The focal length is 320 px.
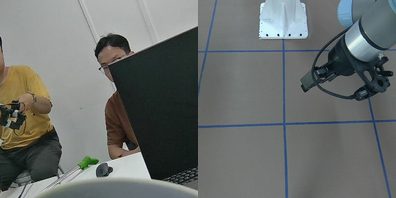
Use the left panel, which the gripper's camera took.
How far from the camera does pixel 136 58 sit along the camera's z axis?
747mm

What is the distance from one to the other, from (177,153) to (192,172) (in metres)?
0.264

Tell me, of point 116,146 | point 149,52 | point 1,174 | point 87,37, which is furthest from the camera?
point 87,37

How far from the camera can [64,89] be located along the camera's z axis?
111.66 inches

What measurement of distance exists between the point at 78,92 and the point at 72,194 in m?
2.668

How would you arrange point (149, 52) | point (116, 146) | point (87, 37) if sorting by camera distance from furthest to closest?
point (87, 37)
point (116, 146)
point (149, 52)

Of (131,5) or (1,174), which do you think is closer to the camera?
(1,174)

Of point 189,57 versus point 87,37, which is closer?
point 189,57

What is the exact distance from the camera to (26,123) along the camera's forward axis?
2049 millimetres

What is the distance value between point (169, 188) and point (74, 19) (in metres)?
2.628

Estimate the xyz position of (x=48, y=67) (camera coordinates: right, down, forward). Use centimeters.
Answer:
(-44.4, -27.8, 281.9)

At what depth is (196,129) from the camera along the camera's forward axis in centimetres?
78.4

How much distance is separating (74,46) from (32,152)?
3.600 feet

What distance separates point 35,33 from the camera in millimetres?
2771

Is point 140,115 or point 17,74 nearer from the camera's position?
point 140,115

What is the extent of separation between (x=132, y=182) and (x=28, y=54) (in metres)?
2.788

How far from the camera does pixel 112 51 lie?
1717mm

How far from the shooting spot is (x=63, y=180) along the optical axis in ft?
4.702

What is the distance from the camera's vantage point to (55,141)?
6.828 ft

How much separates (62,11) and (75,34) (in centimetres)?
21.1

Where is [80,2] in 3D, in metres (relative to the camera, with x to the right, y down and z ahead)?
(-0.151, -0.769, 2.619)

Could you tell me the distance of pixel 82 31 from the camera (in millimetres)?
2674

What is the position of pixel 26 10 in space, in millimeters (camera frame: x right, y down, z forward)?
(-608, -740, 2738)
